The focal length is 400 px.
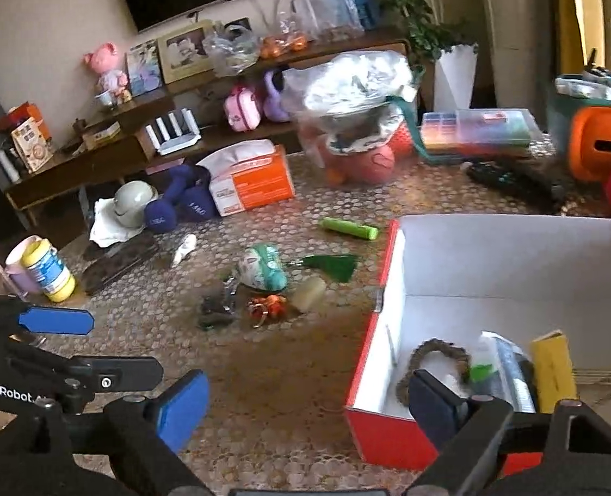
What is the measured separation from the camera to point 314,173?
2.398 feet

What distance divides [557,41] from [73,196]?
264.5 cm

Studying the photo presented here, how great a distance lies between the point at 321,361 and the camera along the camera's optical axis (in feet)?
1.359

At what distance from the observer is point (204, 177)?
72.2 centimetres

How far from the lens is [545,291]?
0.380 m

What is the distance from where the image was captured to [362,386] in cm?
26.8

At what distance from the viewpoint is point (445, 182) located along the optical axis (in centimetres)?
61.3

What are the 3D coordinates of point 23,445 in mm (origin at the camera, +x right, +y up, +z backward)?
(-57, -38, -60)

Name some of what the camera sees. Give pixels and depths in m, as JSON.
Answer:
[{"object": "teal pouch", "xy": [265, 272], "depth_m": 0.500}, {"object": "green tube", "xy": [349, 228], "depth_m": 0.559}, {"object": "table", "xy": [259, 423], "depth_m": 0.373}, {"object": "red box", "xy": [368, 352], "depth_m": 0.280}, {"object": "yellow packet", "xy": [553, 369], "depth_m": 0.271}]

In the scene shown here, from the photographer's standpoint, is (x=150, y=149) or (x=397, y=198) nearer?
(x=397, y=198)

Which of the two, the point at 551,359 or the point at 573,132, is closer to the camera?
the point at 551,359

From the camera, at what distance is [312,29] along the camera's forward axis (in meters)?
1.674

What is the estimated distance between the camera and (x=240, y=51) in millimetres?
1613

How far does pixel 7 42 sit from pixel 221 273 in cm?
258.9

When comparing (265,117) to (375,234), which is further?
(265,117)

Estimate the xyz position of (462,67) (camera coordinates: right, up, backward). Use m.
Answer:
(0.684, 0.807, -1.584)

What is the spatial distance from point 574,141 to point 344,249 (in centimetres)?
36.9

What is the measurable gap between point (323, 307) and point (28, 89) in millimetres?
2656
